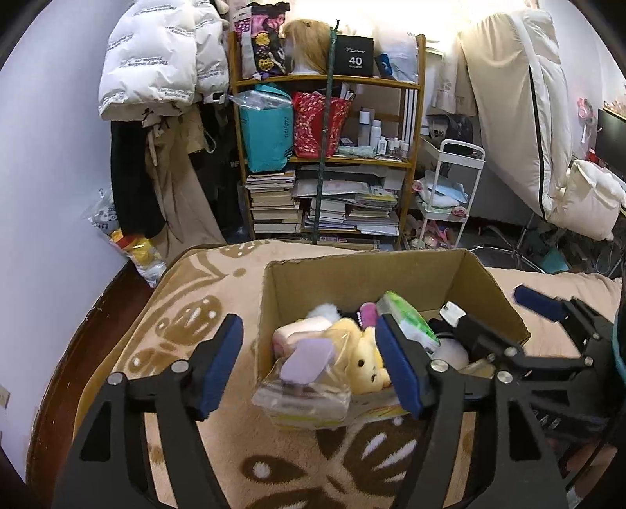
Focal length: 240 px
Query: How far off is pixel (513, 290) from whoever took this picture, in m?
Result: That's 0.343m.
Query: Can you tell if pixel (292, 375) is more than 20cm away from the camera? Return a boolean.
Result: False
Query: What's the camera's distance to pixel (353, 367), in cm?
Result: Maybe 16.5cm.
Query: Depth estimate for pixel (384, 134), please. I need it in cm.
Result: It's roughly 99.0cm from the lens.
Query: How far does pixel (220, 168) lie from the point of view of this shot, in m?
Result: About 0.957m from the camera.
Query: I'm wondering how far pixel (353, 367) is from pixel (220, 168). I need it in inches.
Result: Just about 39.7in.
